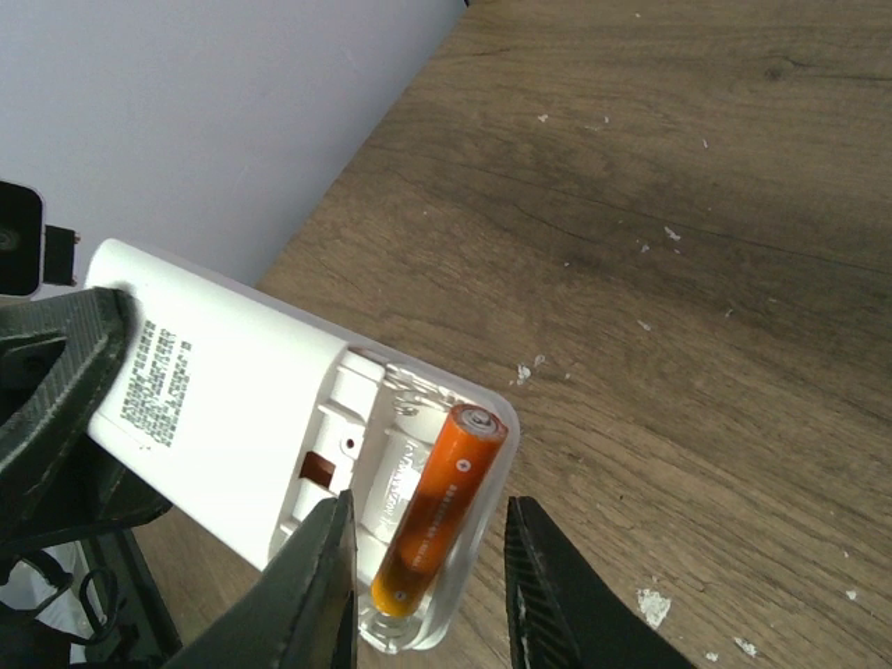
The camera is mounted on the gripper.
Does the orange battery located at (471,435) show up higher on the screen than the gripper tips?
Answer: yes
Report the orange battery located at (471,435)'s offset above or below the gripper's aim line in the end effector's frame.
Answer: 0.018 meters up
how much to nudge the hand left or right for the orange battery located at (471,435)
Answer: 0.003 meters to the right
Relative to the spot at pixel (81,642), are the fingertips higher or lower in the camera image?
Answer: higher
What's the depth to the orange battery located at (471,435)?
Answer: 0.091 meters
